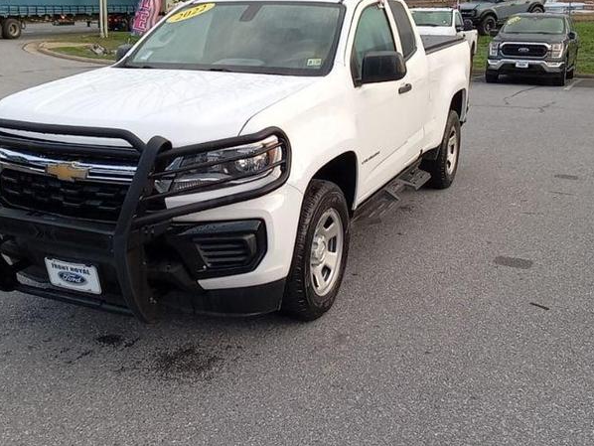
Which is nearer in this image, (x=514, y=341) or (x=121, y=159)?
(x=121, y=159)

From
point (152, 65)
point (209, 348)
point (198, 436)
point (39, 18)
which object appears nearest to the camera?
point (198, 436)

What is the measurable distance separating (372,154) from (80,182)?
2.08 metres

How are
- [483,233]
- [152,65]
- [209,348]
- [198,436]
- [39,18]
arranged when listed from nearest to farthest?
[198,436] < [209,348] < [152,65] < [483,233] < [39,18]

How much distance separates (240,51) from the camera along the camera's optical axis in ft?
15.2

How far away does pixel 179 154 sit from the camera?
3.15 m

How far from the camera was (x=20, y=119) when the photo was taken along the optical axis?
3.64m

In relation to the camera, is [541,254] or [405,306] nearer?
[405,306]

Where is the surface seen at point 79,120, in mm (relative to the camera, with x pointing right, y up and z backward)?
(-1081, 510, -3415)

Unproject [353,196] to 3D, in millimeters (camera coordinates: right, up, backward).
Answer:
(359, 173, -4452)

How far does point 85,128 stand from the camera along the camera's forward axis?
127 inches

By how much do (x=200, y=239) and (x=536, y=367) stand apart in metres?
1.84

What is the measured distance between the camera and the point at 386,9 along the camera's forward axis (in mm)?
5477

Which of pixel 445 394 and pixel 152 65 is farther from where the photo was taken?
pixel 152 65

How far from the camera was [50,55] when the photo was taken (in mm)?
25029

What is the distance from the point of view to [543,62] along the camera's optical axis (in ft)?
54.0

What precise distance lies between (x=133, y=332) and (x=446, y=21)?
1852cm

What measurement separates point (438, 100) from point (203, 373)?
151 inches

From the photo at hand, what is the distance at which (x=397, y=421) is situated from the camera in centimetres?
314

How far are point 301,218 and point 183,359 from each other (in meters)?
0.97

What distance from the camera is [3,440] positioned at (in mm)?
2972

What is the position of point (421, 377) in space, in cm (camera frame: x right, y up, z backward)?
(62, -77, -350)

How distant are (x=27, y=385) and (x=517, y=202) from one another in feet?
15.9
